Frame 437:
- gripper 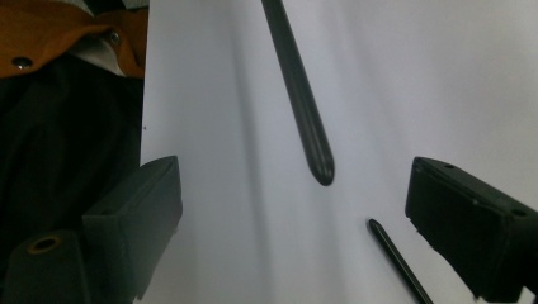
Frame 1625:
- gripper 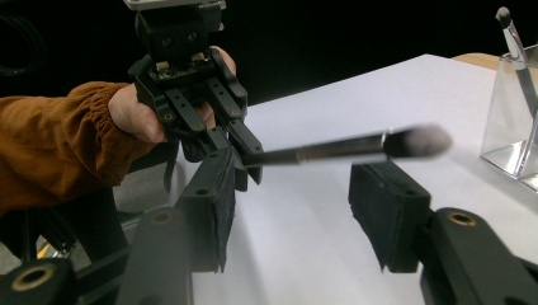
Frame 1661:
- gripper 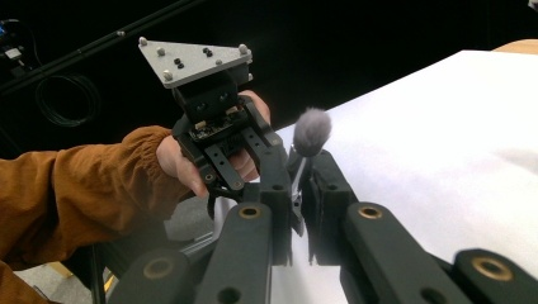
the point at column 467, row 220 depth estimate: 21.9 cm
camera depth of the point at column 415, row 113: 38.8 cm
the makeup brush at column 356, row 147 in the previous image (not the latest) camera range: 7.2 cm
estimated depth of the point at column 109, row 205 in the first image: 6.4 cm
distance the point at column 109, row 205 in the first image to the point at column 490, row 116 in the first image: 22.0 cm
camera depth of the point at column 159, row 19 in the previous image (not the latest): 18.6 cm
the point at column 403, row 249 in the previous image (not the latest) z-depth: 6.9 cm
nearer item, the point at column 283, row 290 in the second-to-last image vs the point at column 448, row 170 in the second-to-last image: the point at column 283, row 290 in the second-to-last image
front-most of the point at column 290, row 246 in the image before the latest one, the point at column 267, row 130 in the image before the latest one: the point at column 290, row 246 in the image before the latest one
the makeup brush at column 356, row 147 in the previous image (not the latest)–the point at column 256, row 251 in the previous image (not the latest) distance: 19.2 cm
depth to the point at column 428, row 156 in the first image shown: 17.9 cm
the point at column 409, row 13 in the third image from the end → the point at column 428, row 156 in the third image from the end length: 10.6 cm
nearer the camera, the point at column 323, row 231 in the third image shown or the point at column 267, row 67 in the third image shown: the point at column 323, row 231 in the third image shown
